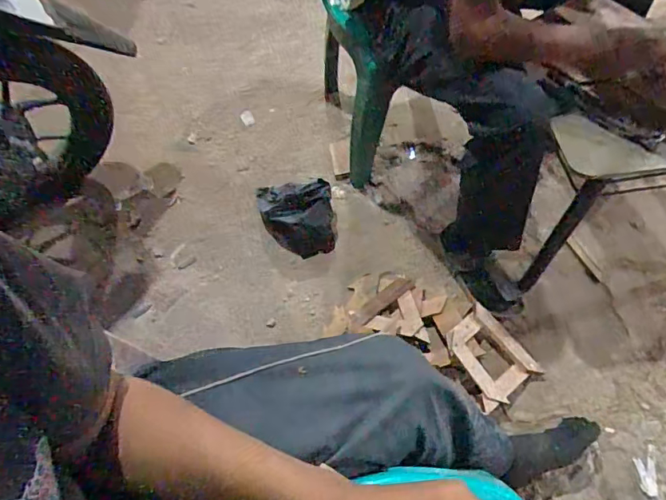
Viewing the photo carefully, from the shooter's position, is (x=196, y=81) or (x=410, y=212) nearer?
(x=410, y=212)

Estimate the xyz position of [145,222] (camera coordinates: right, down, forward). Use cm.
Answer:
(-48.4, -7.1, 125.1)

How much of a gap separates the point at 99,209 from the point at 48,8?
53.1cm

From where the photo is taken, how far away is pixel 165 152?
1.385m

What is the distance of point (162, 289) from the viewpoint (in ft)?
3.763

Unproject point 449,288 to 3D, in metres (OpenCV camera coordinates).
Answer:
(0.271, 0.090, 1.123)

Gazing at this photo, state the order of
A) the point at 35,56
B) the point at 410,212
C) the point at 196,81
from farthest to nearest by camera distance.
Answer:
the point at 196,81, the point at 410,212, the point at 35,56

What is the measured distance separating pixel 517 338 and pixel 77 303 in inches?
38.64

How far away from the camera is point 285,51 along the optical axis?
5.159 feet

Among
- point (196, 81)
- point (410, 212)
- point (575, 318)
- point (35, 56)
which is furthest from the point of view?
point (196, 81)

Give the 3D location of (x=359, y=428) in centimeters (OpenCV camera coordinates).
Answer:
(2.7, 17.9, 48.6)

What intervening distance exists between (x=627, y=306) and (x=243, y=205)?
94.4cm

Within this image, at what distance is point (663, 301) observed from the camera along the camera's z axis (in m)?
1.084

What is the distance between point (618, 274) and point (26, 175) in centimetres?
140.2

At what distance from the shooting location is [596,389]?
1002 mm

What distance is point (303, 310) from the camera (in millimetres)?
1088

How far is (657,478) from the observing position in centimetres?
91.8

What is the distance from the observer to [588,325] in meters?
1.070

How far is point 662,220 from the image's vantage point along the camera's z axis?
1.171 m

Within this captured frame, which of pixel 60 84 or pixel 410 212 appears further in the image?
pixel 410 212

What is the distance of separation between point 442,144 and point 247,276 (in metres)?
0.652

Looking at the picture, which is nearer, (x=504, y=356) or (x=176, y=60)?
(x=504, y=356)

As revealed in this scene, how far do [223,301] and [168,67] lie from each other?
0.833 metres
